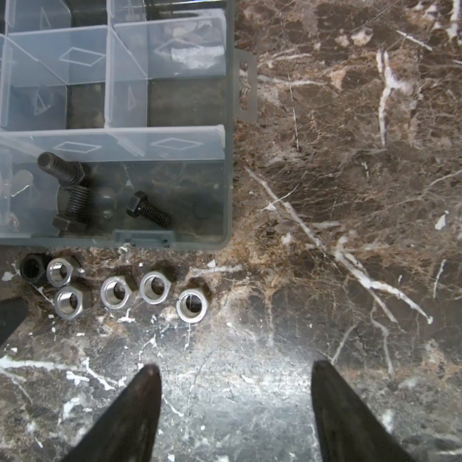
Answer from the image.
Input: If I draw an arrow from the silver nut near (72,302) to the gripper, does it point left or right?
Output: Right
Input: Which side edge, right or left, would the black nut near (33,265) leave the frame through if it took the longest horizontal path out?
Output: Right
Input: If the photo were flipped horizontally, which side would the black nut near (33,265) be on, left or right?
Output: Right
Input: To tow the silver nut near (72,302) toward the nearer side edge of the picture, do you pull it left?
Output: Yes
